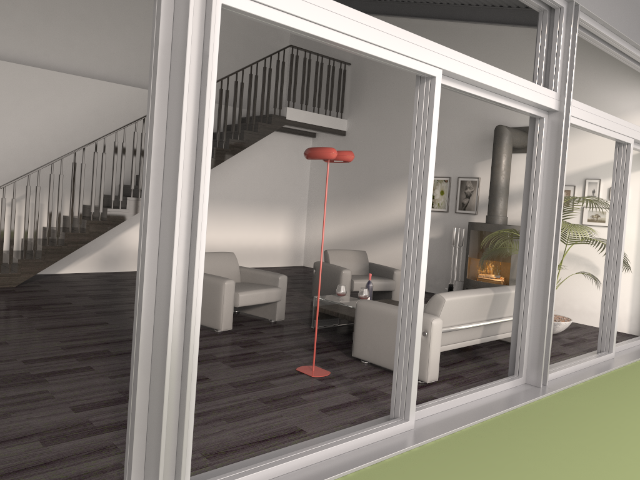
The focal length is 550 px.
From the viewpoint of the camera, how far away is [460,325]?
464cm

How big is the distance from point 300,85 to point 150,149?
10.0 meters

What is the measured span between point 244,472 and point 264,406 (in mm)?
1050

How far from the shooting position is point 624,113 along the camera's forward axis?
7.07 meters

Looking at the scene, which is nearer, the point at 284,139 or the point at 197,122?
the point at 197,122

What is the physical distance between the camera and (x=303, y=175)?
11.5 meters

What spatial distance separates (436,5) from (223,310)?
21.5ft

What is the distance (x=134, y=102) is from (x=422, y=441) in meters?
7.49

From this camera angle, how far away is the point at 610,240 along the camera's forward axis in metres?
5.57

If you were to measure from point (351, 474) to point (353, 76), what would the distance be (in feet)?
29.2

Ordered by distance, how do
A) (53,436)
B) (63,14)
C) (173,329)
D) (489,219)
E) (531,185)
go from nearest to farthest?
(173,329), (53,436), (531,185), (489,219), (63,14)

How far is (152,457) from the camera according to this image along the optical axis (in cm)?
226

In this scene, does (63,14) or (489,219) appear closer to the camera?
(489,219)

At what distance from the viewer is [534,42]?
8.01 meters

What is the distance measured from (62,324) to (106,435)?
2705mm

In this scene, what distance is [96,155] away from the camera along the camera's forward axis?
7660 millimetres

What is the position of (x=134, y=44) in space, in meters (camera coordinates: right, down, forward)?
(-3.33, -3.12, 9.91)

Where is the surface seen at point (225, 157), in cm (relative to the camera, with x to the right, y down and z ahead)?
(-154, -99, 903)

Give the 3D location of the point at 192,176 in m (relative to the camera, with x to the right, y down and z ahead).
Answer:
(-0.52, -0.17, 2.27)

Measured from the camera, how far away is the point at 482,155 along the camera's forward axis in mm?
8561

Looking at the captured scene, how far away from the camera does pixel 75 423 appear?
318 centimetres

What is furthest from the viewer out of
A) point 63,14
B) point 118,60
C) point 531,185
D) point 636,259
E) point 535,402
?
point 118,60

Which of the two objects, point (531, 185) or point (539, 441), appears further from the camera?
point (531, 185)
